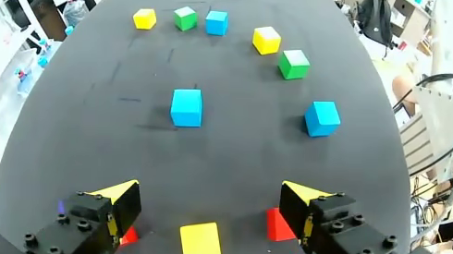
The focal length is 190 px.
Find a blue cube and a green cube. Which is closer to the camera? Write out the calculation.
Blue cube: pixel (187, 100), depth ≈ 20.4 cm
Green cube: pixel (294, 65), depth ≈ 22.9 cm
Compare the depths: 20.4 < 22.9
Closer: blue cube
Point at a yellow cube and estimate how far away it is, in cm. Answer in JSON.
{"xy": [199, 238], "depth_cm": 13.4}
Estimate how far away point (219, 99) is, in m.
0.239
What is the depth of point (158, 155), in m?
0.204
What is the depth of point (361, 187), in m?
0.168
